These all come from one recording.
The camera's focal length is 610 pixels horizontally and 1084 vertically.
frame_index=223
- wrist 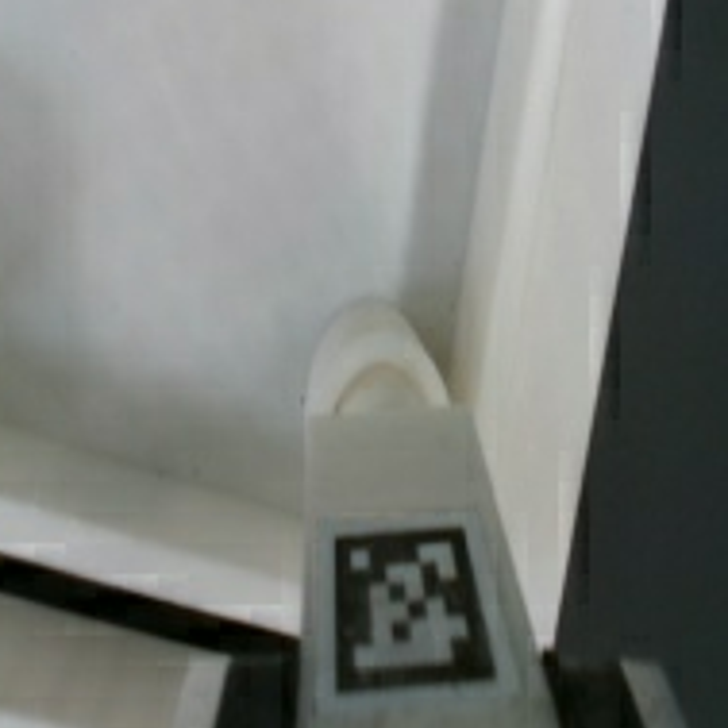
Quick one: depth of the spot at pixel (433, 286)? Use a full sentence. The distance from the camera to the spot at pixel (433, 286) comes out to 157mm.
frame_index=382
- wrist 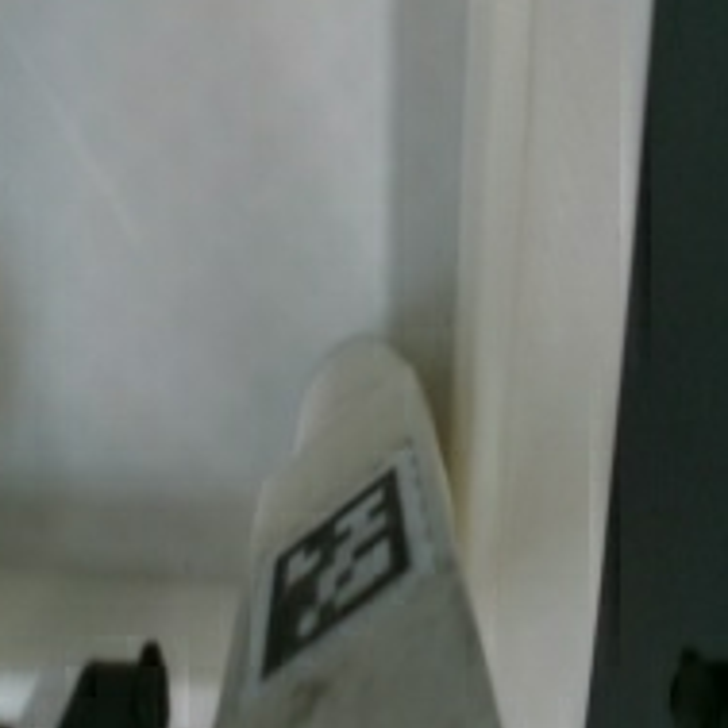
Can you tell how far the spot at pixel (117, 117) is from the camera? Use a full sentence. Relative to the camera, the spot at pixel (117, 117) sits at a depth of 130mm.
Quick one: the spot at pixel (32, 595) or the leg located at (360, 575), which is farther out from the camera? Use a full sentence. Comparing how far the leg located at (360, 575) and the spot at pixel (32, 595) are from the camera, the farther is the spot at pixel (32, 595).
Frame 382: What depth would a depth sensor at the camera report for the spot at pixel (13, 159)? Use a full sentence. The depth of the spot at pixel (13, 159) is 131mm.
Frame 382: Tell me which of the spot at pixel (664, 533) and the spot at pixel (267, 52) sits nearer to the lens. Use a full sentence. Looking at the spot at pixel (664, 533) and the spot at pixel (267, 52), what sits nearer the lens is the spot at pixel (267, 52).
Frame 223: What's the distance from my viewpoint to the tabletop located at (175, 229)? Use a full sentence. The distance between the lens and the tabletop located at (175, 229) is 147mm.
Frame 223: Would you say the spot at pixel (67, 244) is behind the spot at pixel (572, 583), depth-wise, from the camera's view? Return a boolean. False
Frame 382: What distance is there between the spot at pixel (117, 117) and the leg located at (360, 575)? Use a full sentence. The spot at pixel (117, 117) and the leg located at (360, 575) are 84mm apart.
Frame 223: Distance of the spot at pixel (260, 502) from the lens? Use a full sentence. The z-distance from the camera to the spot at pixel (260, 502) is 155mm.
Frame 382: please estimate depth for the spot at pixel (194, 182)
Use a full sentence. The spot at pixel (194, 182) sits 133mm from the camera.
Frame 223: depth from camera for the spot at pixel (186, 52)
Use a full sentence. The distance between the lens and the spot at pixel (186, 52) is 144mm.
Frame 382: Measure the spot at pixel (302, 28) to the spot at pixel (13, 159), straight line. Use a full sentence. Taking depth into account, the spot at pixel (302, 28) and the spot at pixel (13, 159) are 63mm apart.
